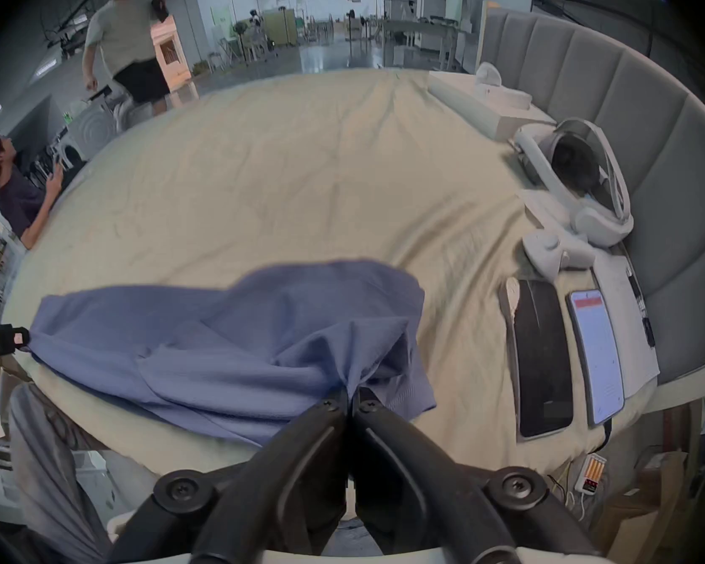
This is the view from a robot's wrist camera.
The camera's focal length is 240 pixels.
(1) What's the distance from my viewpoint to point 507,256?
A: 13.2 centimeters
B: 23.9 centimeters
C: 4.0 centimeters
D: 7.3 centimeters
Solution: B: 23.9 centimeters
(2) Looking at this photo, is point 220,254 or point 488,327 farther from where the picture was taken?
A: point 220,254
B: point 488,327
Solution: A: point 220,254
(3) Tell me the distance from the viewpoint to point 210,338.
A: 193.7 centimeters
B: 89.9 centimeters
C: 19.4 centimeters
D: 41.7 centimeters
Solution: C: 19.4 centimeters
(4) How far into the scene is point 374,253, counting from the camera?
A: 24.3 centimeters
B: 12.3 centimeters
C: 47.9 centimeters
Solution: A: 24.3 centimeters
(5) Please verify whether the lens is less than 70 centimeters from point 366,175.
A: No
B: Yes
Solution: B: Yes
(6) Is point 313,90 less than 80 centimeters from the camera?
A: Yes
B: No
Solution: A: Yes
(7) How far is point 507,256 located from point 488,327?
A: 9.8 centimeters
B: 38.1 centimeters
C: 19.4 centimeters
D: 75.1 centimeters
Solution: A: 9.8 centimeters
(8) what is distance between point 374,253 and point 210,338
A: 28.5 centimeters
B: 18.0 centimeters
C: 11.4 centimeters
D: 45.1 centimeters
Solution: B: 18.0 centimeters
